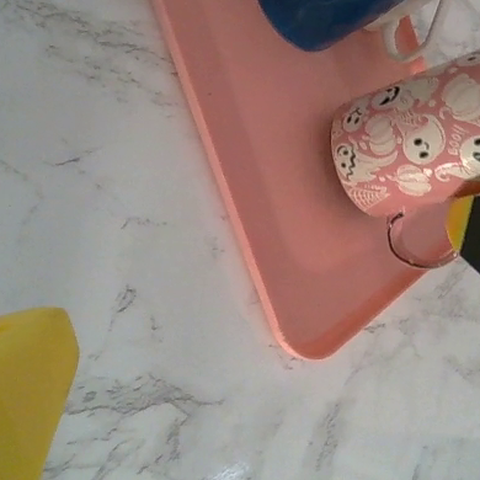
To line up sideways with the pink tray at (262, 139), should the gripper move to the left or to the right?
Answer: Left
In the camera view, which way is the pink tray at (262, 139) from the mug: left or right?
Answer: Left
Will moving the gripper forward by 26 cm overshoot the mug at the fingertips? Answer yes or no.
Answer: Yes
